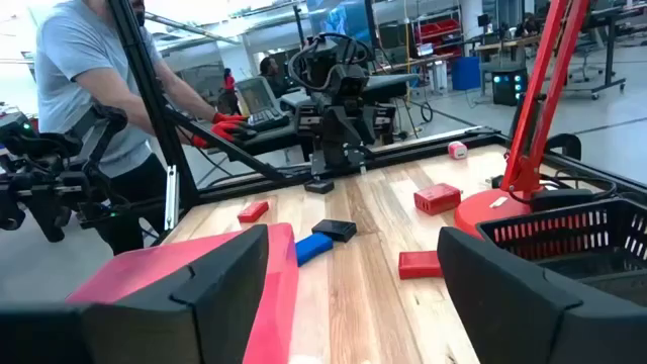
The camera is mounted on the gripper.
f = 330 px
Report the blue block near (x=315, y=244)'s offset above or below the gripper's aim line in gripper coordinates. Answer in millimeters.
Go 189 millimeters down.
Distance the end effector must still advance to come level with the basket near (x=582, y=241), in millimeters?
About 207 millimeters along the axis.
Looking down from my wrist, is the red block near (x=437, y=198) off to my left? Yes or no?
no
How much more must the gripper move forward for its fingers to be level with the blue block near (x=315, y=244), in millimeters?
About 311 millimeters.
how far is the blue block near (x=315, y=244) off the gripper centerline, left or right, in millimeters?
23 millimeters left, approximately.
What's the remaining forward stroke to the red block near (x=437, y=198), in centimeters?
36.4 centimeters in the pointing direction.
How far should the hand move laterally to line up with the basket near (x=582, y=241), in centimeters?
Something like 26.4 centimeters right.
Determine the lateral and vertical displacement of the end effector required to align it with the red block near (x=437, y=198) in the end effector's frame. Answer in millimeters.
Move the gripper 160 millimeters right and 141 millimeters down.
